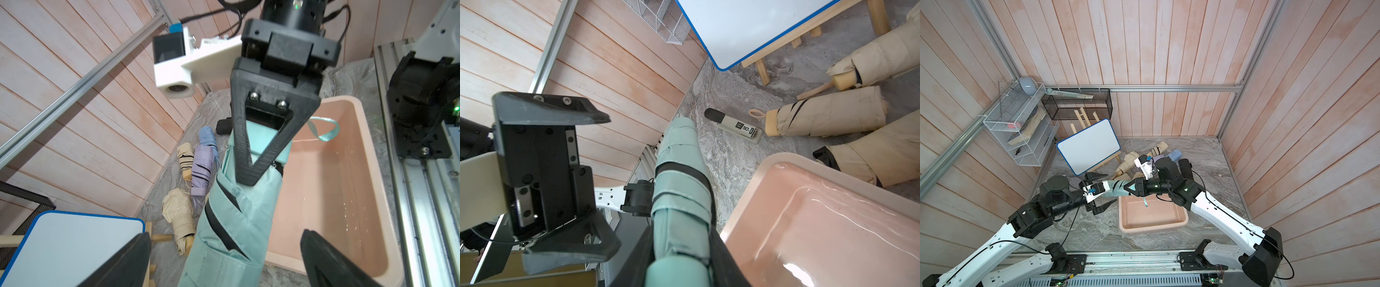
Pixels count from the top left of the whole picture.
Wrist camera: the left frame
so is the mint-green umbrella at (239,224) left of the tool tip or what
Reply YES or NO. NO
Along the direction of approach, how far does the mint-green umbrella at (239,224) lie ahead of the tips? ~2.4 centimetres
